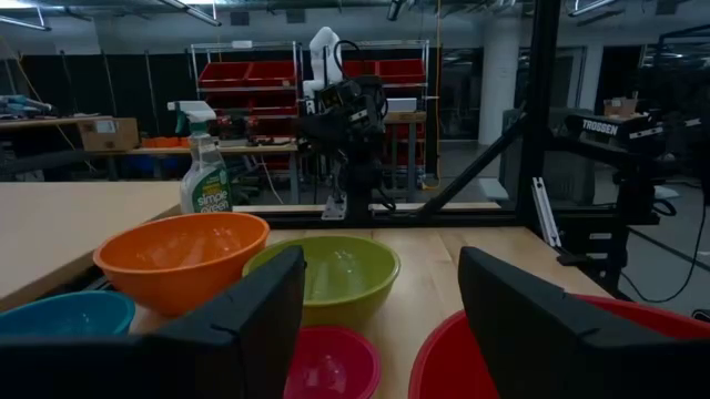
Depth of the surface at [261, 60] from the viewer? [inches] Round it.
133 in
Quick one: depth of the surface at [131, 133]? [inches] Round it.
91 in
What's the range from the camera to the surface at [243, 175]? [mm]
3152 mm
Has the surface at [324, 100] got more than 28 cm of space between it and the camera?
yes
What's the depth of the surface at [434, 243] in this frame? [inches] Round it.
27 in
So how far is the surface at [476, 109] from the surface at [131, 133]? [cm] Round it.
358 cm
